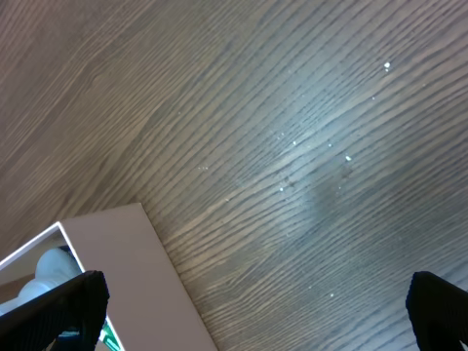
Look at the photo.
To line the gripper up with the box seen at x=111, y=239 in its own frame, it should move 13.3 cm to the left and 10.6 cm down.
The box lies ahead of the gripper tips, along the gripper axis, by 17.0 cm.
